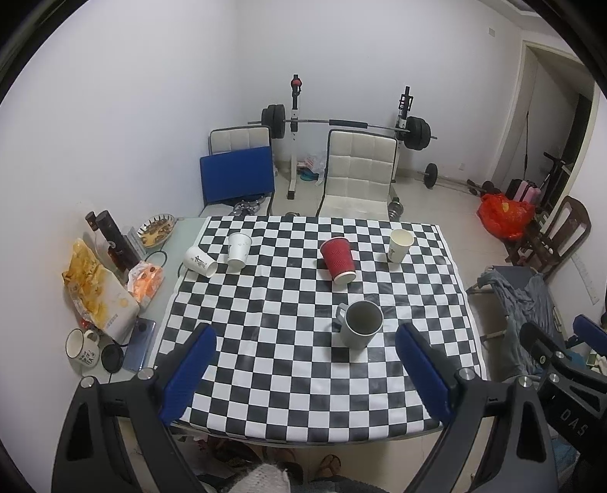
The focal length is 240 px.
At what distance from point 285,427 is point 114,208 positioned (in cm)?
81.8

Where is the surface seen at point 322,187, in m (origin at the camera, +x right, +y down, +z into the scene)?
(0.181, -0.583, 2.257)

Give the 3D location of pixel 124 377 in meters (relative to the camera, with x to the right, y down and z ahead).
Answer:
(-0.467, 0.331, 0.404)

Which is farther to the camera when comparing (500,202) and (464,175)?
(464,175)

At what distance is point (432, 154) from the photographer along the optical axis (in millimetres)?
2235

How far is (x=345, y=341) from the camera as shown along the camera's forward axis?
1.609ft

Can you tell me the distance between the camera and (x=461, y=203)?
219.8 centimetres

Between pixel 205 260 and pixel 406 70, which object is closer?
pixel 205 260

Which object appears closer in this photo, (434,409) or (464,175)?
(434,409)

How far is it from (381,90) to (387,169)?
46.96 inches

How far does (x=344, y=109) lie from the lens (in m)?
1.974

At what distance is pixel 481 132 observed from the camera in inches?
75.03

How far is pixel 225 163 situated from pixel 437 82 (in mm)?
2121

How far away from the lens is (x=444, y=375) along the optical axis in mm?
67

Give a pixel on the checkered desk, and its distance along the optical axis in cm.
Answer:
[418, 304], 57.6 cm

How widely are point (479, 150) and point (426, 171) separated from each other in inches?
32.12

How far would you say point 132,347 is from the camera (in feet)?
1.524

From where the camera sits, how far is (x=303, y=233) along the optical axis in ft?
2.505
